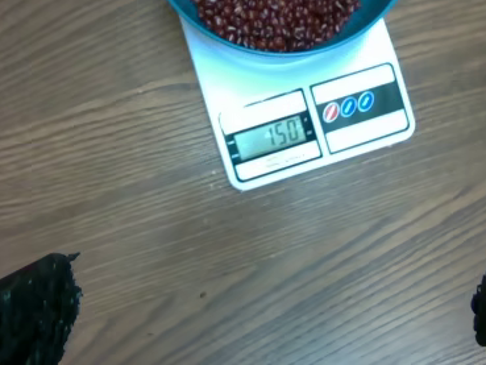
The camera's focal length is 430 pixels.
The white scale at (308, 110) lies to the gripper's right.
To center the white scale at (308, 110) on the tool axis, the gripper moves 18 mm to the right and 61 mm down.
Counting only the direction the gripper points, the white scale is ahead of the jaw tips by 235 mm.
